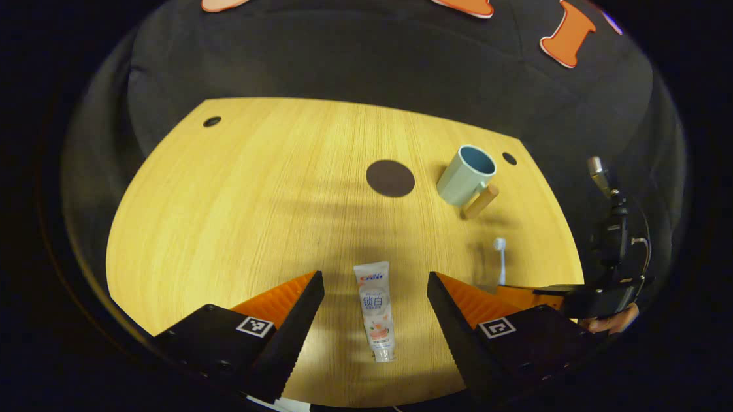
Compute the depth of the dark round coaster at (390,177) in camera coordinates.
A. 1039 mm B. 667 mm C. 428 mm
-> C.
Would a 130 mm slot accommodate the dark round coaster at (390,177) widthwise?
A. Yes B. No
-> A.
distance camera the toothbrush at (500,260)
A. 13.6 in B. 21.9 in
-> A.
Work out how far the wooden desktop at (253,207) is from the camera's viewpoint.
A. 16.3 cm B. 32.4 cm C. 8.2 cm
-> B.
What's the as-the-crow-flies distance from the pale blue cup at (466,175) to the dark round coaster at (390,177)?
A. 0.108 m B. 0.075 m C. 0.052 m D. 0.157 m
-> D.
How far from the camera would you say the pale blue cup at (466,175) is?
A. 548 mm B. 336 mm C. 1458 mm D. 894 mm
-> B.
